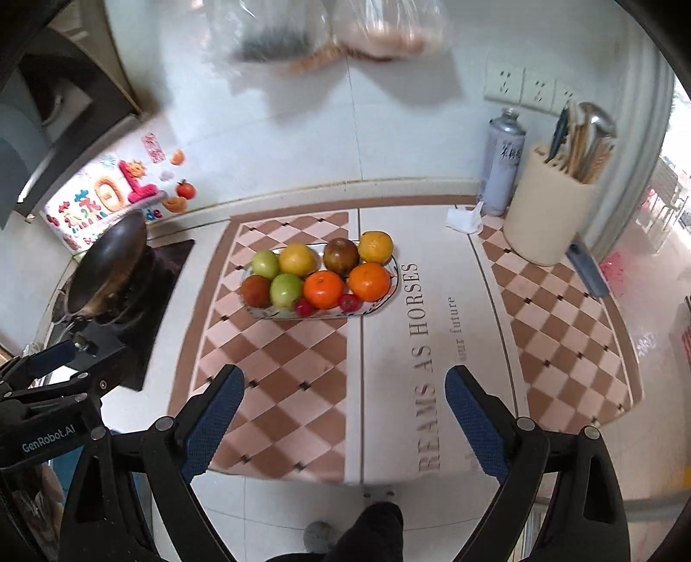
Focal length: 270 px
After rotating the image 360 degrees, is the big orange located at (370, 282) on the right or left of the brown fruit located at (255, 287)? Answer: Right.
Suppose each object is pasted where the other one was. Is the brown fruit located at (255, 287) now to the right or left of the big orange located at (370, 282)? Answer: Right.
Which direction of camera yaw, left or right, would take the beige utensil holder located at (548, 209) farther from the middle of the image? Answer: Left.
Rotating the image by a full turn, which half holds the beige utensil holder located at (548, 209), left or right? Answer: Right.
